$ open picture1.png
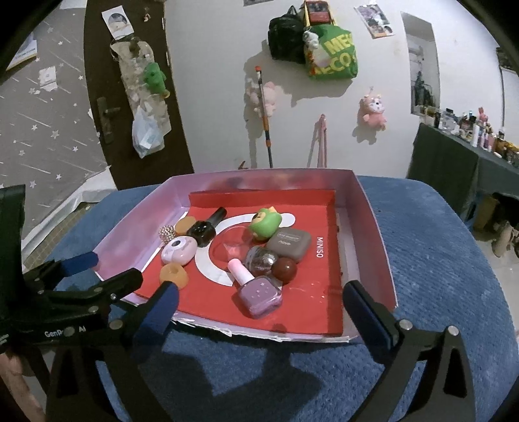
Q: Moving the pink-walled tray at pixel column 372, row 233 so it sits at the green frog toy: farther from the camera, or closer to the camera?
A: farther
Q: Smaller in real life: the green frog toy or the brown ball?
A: brown ball
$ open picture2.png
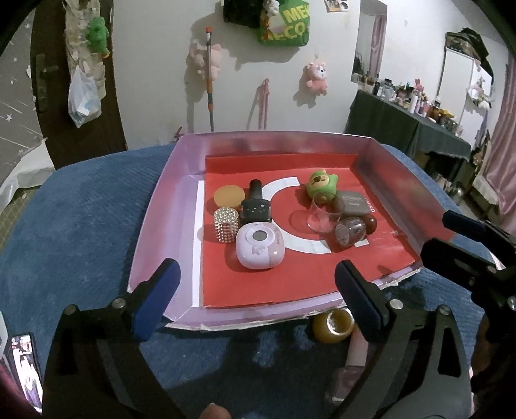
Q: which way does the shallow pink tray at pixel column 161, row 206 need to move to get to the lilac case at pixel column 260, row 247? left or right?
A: right
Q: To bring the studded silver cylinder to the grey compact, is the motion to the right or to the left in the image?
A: right
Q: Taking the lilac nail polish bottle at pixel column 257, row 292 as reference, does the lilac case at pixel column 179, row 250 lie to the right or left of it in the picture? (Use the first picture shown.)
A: left
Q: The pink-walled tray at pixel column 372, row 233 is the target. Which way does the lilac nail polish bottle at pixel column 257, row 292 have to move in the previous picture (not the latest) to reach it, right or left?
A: right
